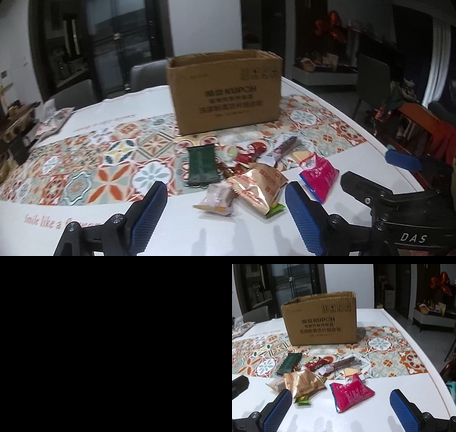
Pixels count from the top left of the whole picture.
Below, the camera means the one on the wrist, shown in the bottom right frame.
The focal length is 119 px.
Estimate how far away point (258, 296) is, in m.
2.283
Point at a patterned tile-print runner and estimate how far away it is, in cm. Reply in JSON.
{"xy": [387, 354], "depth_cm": 32.2}
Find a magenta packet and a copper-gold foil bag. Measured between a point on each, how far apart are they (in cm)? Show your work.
Magenta packet: at (351, 393), depth ≈ 20.1 cm
Copper-gold foil bag: at (302, 381), depth ≈ 21.9 cm
Gap across the image ≈ 9.3 cm
Depth gap = 21.9 - 20.1 = 1.8 cm
Total distance = √(gap across the image² + depth gap²) = √(9.3² + 1.8²) = 9.5 cm
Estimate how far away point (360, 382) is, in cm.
21.4
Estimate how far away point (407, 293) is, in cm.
225.3
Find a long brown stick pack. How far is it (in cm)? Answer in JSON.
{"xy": [345, 363], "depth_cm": 28.7}
